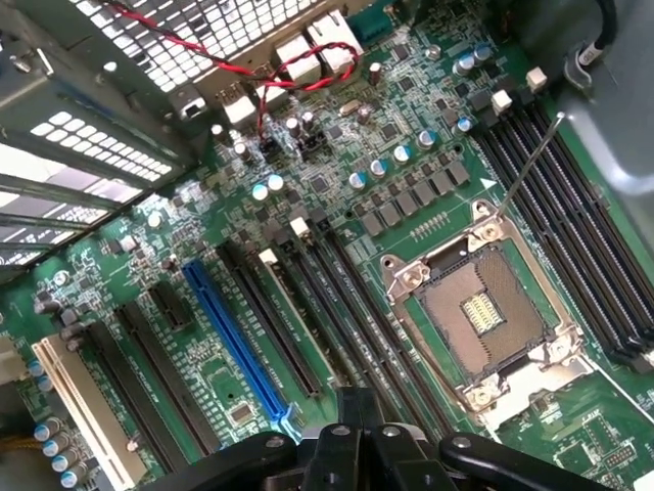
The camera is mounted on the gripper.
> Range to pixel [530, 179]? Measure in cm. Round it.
It's roughly 20 centimetres from the lens.
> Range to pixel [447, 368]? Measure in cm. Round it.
It's roughly 21 centimetres from the lens.
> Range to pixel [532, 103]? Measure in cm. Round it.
It's roughly 20 centimetres from the lens.
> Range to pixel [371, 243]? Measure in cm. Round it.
It's roughly 21 centimetres from the lens.
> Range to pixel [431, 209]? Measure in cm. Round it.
It's roughly 21 centimetres from the lens.
